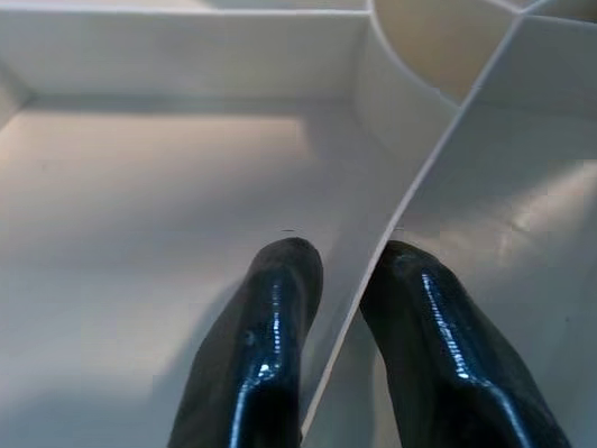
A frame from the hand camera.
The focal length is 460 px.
Input: For the point at 195,56 and the point at 464,298, which is farther from the camera?
Output: point at 195,56
Input: For the point at 205,182 and the point at 139,376, which is farther from the camera?
Output: point at 205,182
Input: For the point at 526,12 and the point at 527,396, which is farther from the camera?
Output: point at 526,12
